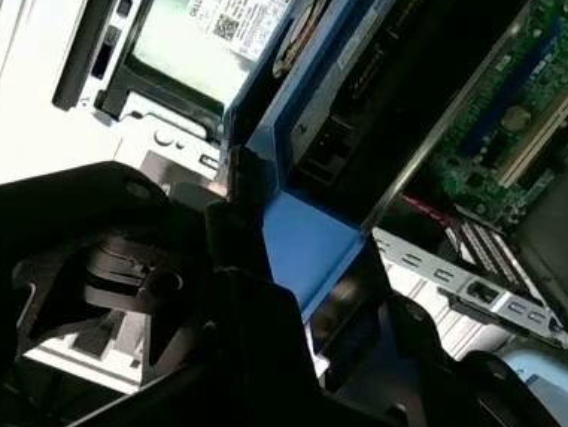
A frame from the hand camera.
distance from camera to point column 376, row 345: 0.120 metres.
lens-to-point column 115, row 411 distance: 0.071 metres.
nearer to lens (point column 339, row 382 / point column 163, row 69): Point column 339, row 382.
sensor-to-point column 148, row 170 distance: 0.484 metres.
distance between point column 281, row 9 and point column 64, row 14: 0.220 metres.
